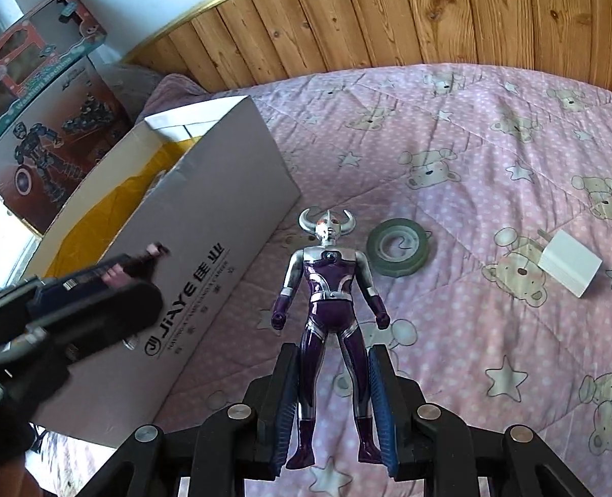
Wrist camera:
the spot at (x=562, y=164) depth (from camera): 22 cm.
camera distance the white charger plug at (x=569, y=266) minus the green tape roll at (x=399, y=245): -8 cm.
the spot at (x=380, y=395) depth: 9 cm.
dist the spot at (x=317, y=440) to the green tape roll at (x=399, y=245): 15 cm.
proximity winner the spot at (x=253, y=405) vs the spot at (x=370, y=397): The spot at (x=253, y=405).
